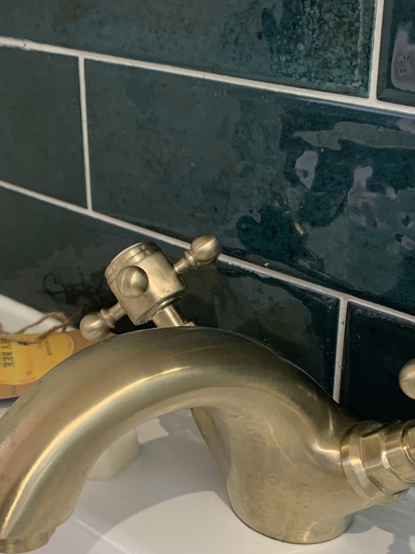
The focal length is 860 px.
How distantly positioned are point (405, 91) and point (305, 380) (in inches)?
5.6

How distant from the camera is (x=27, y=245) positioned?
66cm

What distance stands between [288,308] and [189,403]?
0.49ft

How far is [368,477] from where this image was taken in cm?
40

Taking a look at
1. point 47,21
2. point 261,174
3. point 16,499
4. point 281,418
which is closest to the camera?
point 16,499

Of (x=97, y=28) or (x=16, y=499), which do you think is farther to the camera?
(x=97, y=28)

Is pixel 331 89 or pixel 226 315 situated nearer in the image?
pixel 331 89

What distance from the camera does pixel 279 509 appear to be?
16.9 inches

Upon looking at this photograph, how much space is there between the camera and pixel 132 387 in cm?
34

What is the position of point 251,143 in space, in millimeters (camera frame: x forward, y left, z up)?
(477, -24, 72)

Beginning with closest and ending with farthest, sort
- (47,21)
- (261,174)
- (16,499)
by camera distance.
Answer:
(16,499) < (261,174) < (47,21)

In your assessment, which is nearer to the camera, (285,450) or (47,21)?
(285,450)

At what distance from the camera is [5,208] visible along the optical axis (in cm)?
66

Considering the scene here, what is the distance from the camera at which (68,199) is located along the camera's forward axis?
604 mm

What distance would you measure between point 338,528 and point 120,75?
0.29 metres

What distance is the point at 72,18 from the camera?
0.55 metres

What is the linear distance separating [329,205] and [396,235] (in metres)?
0.04

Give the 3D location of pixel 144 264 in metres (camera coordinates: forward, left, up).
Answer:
(0.44, 0.03, 0.01)

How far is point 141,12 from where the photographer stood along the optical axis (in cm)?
51

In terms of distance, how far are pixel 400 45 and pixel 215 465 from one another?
249mm

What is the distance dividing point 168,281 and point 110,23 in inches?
7.1

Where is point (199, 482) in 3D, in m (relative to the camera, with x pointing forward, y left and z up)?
(0.49, 0.00, -0.12)

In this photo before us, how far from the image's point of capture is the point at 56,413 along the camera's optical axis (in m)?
0.32
